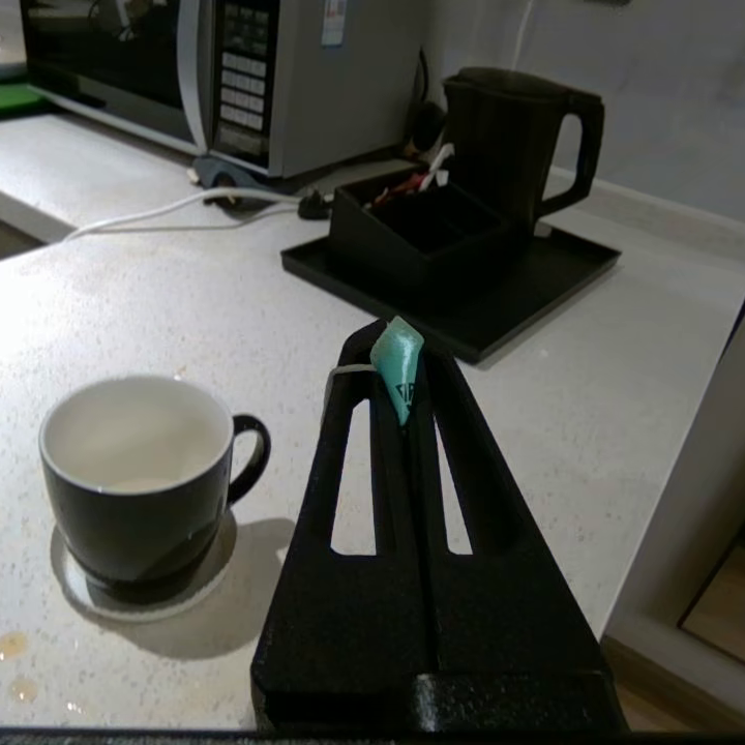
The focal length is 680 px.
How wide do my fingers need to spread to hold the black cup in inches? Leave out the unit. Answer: 4.0
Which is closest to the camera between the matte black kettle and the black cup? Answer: black cup
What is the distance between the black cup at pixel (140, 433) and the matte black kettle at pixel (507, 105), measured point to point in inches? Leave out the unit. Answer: 21.2
